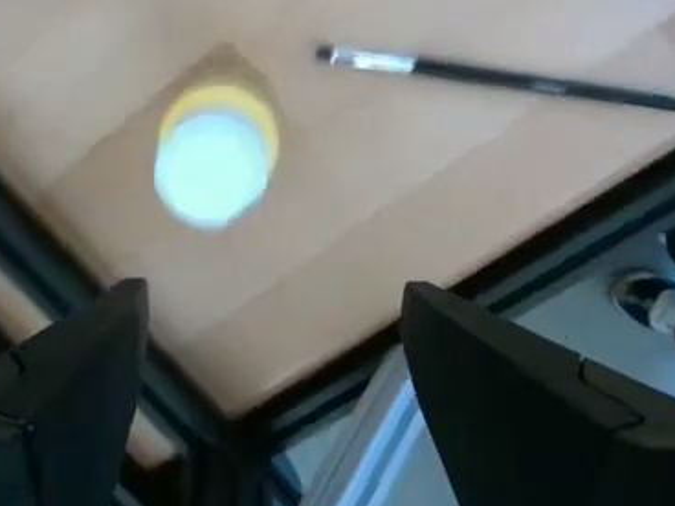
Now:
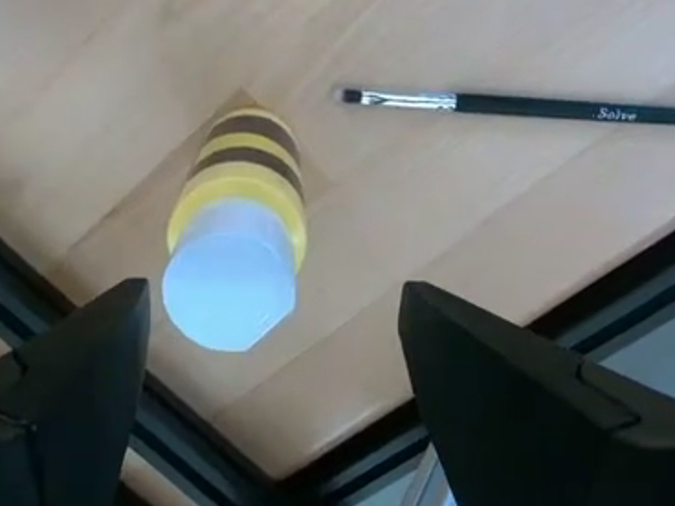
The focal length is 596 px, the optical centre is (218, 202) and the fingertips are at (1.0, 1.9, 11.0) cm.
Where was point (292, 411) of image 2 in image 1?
[250, 350]
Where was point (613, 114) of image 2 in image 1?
[546, 87]
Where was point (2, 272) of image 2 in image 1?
out of view
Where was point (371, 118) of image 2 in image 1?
[339, 74]
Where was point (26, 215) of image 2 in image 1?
[19, 145]
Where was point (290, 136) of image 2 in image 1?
[266, 88]
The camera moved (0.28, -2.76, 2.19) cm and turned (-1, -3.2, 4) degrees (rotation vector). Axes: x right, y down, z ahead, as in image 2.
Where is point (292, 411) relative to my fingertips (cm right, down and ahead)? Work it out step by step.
Same point in image 1: (250, 350)
Lens distortion: small
With the camera's turn undone = (250, 350) rotated by (1, 3.2, -4) degrees = (293, 336)
Parallax in y = 336 - 411 = -75 px
Pixels from centre = 336 - 202 = 134 px
Depth = (focal length · move down - pixels from centre · move ahead) / parallax = (596 · (-2.76) - 134 · 2.19) / (-75) = (-1644.96 - 293.46) / (-75) = -1938.42 / (-75) = 25.8 cm
Right of the camera = (x - centre x) · depth / focal length = (292 - 218) · 25.8 / 596 = 3.2 cm
Down from the camera = (y - centre y) · depth / focal length = (411 - 202) · 25.8 / 596 = 9.0 cm
Offset = (right, down, depth) - fingertips = (3.2, 9.0, 25.8) - (1.0, 1.9, 11.0) = (2.2, 7.1, 14.8) cm
Between the fingers? no
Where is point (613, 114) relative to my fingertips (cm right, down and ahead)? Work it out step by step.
Same point in image 1: (546, 87)
Lens distortion: small
With the camera's turn undone = (546, 87) rotated by (1, 3.2, -4) degrees = (583, 48)
Parallax in y = 48 - 114 = -66 px
Pixels from centre = 48 - 202 = -154 px
Depth = (focal length · move down - pixels from centre · move ahead) / parallax = (596 · (-2.76) - (-154) · 2.19) / (-66) = (-1644.96 - (-337.26)) / (-66) = -1307.7 / (-66) = 19.8 cm
Right of the camera = (x - centre x) · depth / focal length = (613 - 218) · 19.8 / 596 = 13.1 cm
Down from the camera = (y - centre y) · depth / focal length = (114 - 202) · 19.8 / 596 = -2.9 cm
Offset = (right, down, depth) - fingertips = (13.1, -2.9, 19.8) - (1.0, 1.9, 11.0) = (12.1, -4.8, 8.8) cm
Between the fingers? no
